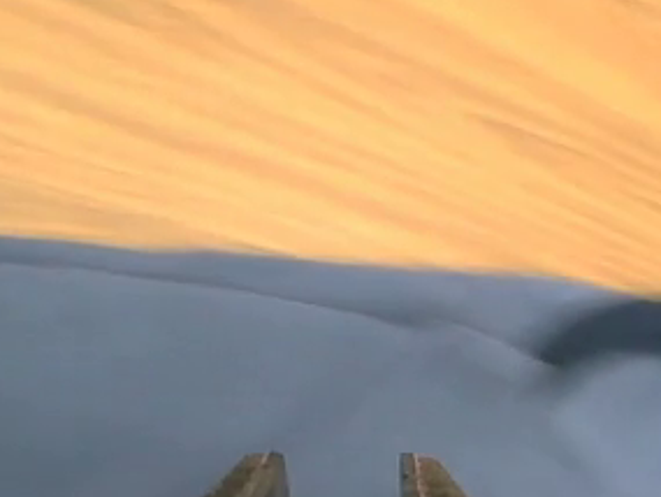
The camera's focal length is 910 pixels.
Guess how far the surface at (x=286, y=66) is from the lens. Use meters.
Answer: It's about 0.306 meters away.
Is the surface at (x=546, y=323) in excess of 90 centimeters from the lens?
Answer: No.
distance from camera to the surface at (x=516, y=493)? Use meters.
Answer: Depth: 0.331 meters.
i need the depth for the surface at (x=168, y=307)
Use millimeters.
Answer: Looks like 276 millimeters.
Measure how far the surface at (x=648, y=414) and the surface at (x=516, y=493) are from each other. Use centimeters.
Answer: About 7.7 centimeters apart.
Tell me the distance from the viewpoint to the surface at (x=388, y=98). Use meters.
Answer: Looks like 0.324 meters.
